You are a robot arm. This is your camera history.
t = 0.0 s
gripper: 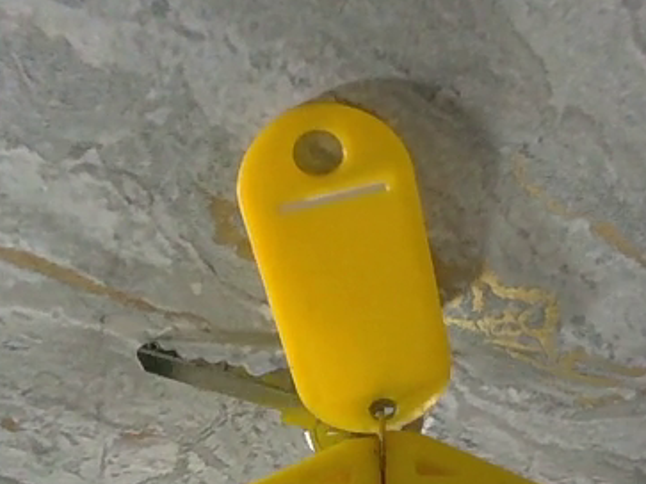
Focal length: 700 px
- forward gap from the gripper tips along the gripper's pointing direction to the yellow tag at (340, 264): 7 millimetres
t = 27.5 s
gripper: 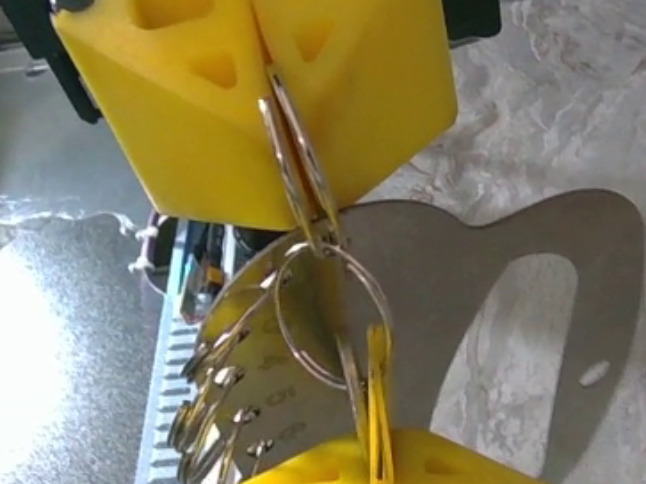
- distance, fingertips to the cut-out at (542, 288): 370 millimetres
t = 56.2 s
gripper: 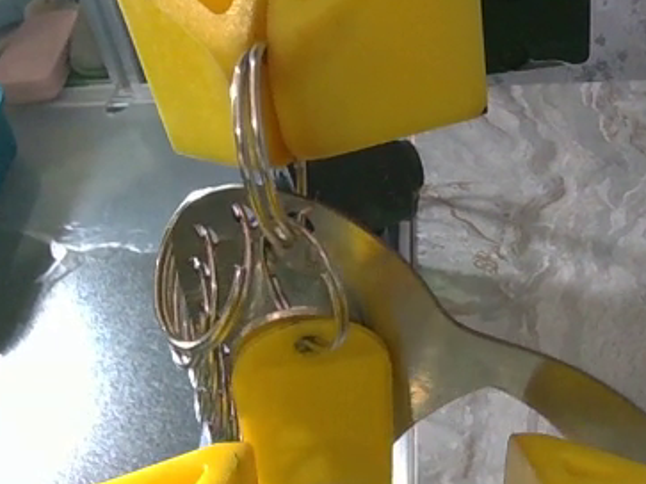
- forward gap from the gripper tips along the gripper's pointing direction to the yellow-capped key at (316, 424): 9 millimetres
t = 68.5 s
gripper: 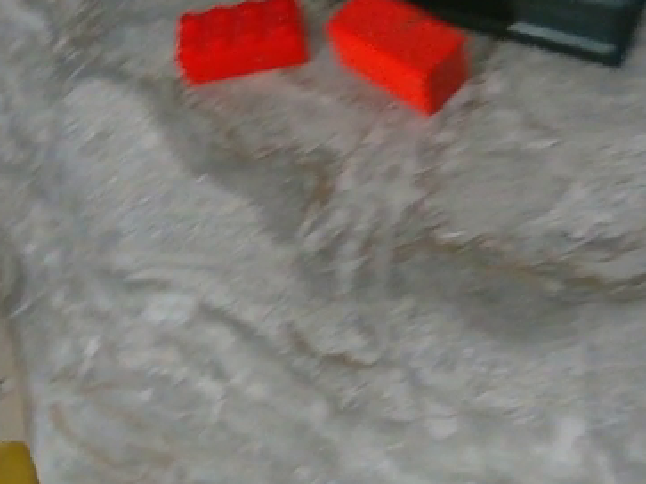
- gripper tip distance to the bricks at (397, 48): 240 millimetres
